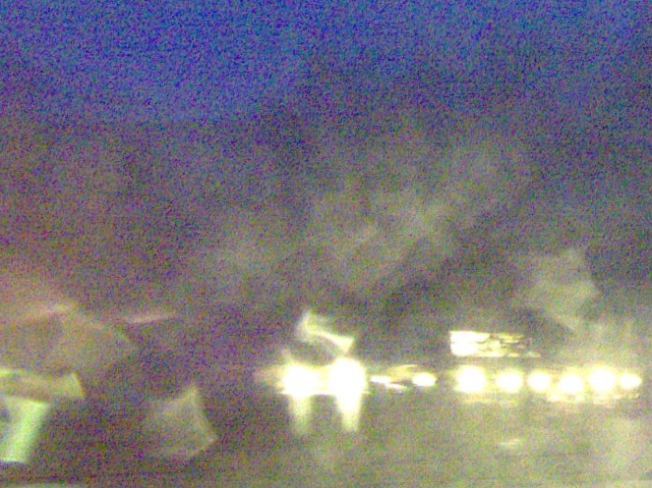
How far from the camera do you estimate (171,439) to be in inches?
1187

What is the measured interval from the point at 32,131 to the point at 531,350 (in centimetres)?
1969

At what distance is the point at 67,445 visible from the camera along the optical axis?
29.3 meters

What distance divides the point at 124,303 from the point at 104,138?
5208 millimetres

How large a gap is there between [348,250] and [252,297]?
3647 mm

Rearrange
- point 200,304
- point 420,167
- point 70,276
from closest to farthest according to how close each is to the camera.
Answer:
point 70,276
point 200,304
point 420,167

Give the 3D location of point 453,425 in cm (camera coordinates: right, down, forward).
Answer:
(459, 623, 3417)

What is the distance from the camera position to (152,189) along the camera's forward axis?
32.1 metres

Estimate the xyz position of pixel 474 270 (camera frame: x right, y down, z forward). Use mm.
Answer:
(6008, 985, 38785)

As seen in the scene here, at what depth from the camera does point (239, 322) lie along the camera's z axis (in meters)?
34.3

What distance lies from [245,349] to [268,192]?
5404 mm

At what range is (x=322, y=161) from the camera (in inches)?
2004

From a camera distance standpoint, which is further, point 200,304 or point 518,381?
point 518,381

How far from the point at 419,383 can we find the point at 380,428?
13.8 ft

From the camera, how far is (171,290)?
1250 inches

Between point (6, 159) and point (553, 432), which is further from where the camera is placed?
point (553, 432)

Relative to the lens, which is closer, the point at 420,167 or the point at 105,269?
the point at 105,269

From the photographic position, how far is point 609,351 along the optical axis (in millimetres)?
44603

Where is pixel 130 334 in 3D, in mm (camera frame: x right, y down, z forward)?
(-6377, 2964, 33724)

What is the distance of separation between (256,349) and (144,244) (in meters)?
4.82

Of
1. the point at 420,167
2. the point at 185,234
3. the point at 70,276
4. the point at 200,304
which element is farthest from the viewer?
the point at 420,167

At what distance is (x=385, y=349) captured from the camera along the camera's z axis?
5226 centimetres

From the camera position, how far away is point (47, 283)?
107ft
